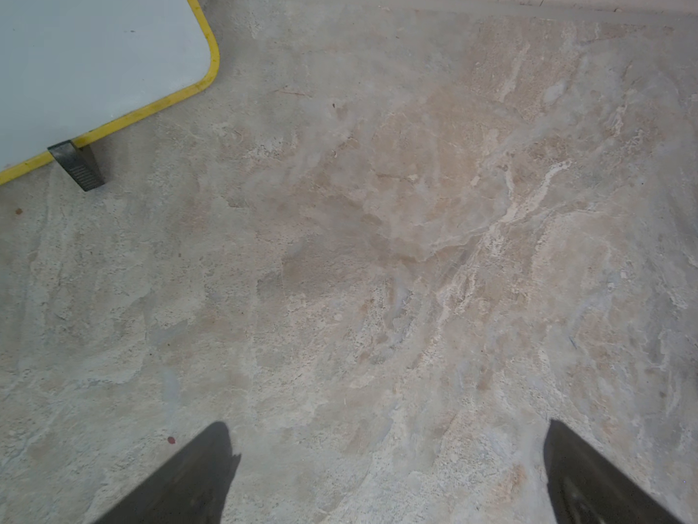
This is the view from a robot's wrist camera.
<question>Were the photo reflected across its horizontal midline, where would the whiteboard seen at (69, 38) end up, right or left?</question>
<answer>left</answer>
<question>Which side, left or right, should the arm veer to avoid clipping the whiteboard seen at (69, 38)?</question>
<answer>right</answer>
